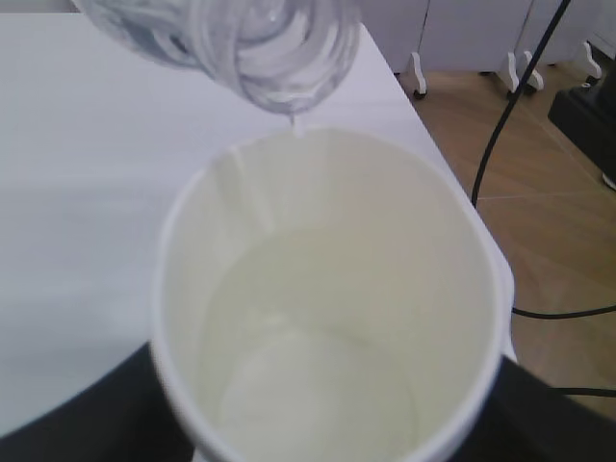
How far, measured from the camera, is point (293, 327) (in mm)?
149

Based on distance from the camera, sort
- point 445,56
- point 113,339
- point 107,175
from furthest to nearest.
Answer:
point 445,56
point 107,175
point 113,339

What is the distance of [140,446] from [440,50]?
1797 millimetres

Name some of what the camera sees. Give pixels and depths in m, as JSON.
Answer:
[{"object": "wooden floor", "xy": [557, 241], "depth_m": 1.236}, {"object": "cup", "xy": [326, 319], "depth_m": 0.148}]

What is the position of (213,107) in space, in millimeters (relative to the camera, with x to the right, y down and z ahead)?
(-73, -84, 367)

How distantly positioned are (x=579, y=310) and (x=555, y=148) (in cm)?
66.4

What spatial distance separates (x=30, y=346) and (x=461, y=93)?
69.03 inches

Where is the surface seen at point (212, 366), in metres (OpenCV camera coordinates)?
(-0.023, 0.036, 0.113)

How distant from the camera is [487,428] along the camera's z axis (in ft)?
0.25

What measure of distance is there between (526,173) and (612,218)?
25.7cm

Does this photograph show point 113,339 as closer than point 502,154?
Yes

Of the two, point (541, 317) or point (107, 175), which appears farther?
point (541, 317)

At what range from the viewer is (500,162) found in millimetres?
1474

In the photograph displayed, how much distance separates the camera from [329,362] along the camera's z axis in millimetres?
145

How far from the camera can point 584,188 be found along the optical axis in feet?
4.61

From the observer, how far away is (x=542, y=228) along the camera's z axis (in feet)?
4.15

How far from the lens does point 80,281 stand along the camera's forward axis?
0.790ft

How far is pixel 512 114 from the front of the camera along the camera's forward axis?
169.4 cm
